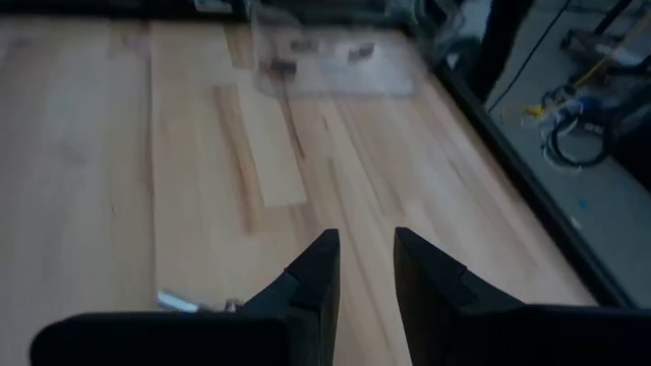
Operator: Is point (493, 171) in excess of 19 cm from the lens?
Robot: Yep.
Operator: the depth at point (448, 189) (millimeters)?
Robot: 368 mm.
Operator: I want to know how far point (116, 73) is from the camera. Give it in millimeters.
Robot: 364 mm.
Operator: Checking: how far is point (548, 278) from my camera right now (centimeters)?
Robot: 32.7 cm.
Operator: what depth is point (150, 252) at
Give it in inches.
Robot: 10.2 in.
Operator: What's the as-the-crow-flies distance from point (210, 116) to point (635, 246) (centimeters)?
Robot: 199.1 cm.
